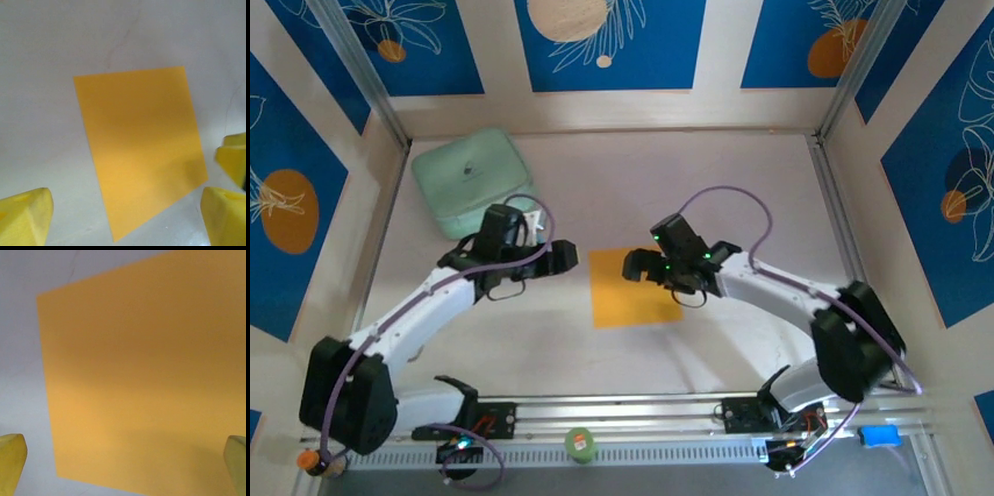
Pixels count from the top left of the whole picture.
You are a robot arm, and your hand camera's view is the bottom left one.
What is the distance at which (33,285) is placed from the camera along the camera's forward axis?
0.210m

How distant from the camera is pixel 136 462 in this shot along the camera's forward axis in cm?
17.7

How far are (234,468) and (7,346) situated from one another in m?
0.248

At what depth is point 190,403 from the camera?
0.500 ft

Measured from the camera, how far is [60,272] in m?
0.193

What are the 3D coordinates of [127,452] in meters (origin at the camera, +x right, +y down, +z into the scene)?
(0.004, 0.071, 0.179)

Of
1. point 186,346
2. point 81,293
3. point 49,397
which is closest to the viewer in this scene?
point 186,346

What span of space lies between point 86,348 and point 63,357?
0.095 feet

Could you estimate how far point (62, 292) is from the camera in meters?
0.194

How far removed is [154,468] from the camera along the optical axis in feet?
0.557

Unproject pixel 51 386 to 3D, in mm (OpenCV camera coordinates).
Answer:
(-76, 14, 212)

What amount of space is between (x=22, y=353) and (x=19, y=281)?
0.078 metres

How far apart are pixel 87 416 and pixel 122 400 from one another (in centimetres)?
4.2

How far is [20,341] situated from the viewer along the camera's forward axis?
0.226 meters

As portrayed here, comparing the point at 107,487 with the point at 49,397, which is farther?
the point at 49,397

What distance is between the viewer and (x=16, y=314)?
0.225m

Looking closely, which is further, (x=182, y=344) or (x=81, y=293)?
(x=81, y=293)
